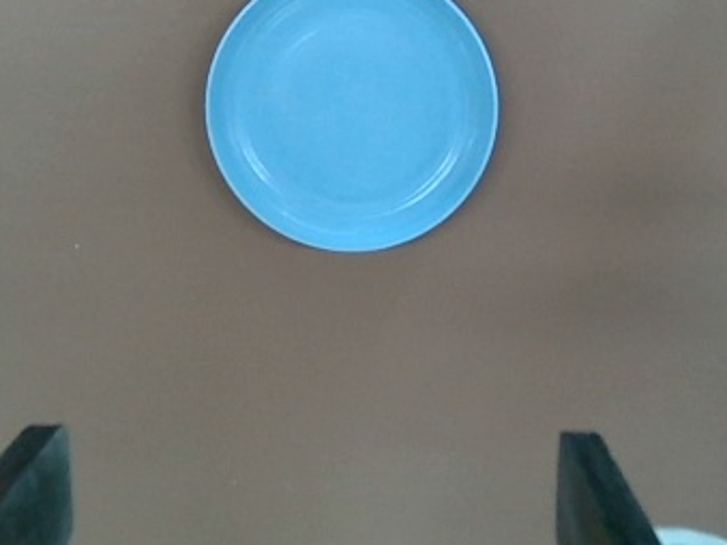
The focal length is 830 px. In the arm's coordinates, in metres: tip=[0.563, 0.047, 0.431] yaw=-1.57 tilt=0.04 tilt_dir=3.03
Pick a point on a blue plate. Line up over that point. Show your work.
Blue plate: at (352, 106)
Where the gripper would land: (358, 138)
Error right in the picture: about -0.003 m
Error up in the picture: about 0.023 m
Picture right, in the arm's axes = (cos(yaw), sin(yaw)) = (cos(-1.57), sin(-1.57)) = (0.001, -1.000)
Picture up, in the arm's axes = (-sin(yaw), cos(yaw)) = (1.000, 0.001)
Move = error right * picture right + error up * picture up = -0.003 * (0.001, -1.000) + 0.023 * (1.000, 0.001) = (0.023, 0.003) m
New position = tip + move = (0.563, 0.047) + (0.023, 0.003) = (0.586, 0.050) m
Length of the move = sqrt(0.023^2 + 0.003^2) = 0.023 m
Lined up to begin with (within 0.02 m)? 0.023 >= 0.02, so no
